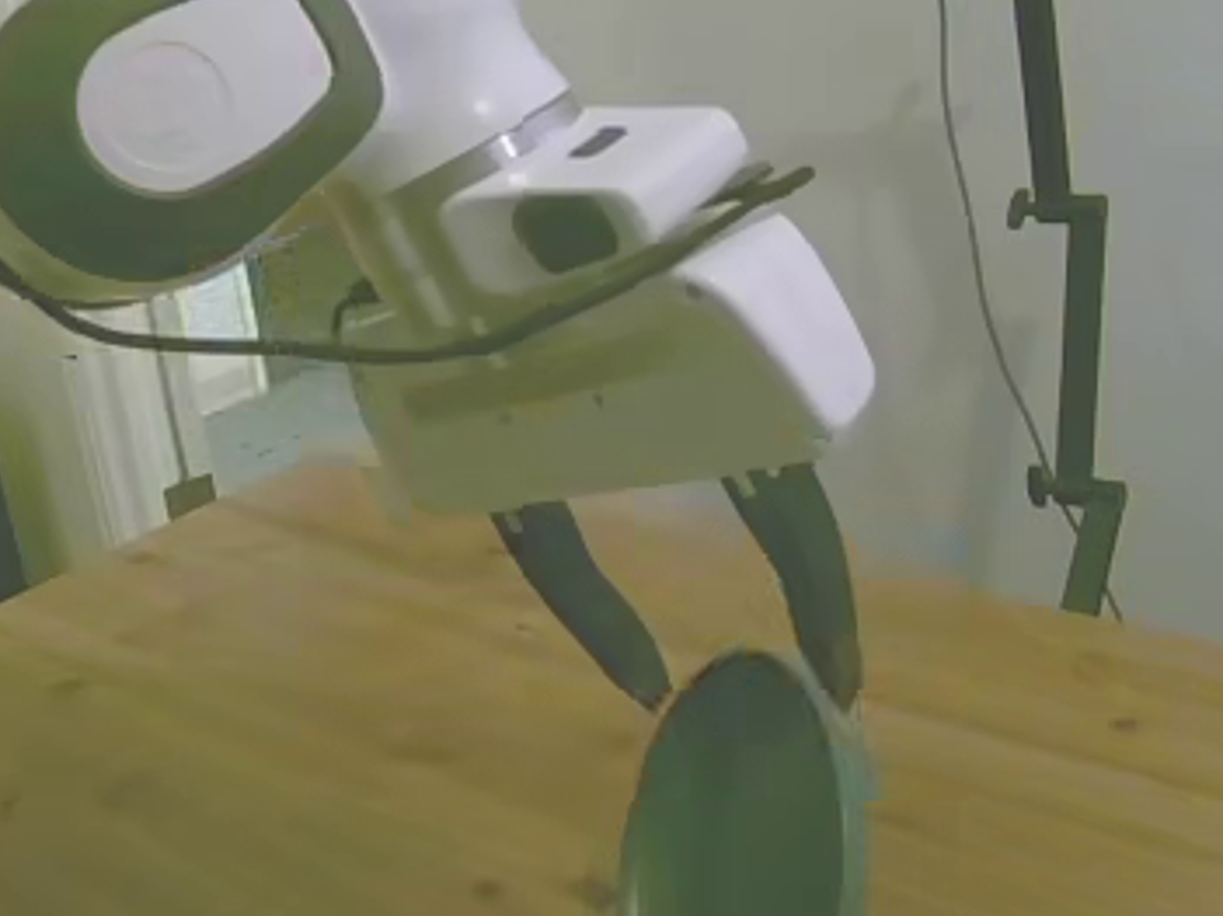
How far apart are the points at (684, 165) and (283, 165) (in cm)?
11.3
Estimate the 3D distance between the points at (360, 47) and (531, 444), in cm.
15.3
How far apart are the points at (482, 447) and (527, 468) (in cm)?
2.0
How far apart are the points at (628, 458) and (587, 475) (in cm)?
2.2
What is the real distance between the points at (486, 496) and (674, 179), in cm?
16.0
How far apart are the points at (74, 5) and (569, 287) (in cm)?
15.9
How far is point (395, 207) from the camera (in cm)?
41.4
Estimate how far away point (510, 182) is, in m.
0.41
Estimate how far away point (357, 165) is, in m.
0.41
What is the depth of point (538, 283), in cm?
40.5
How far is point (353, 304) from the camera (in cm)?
50.8
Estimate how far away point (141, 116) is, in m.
0.35
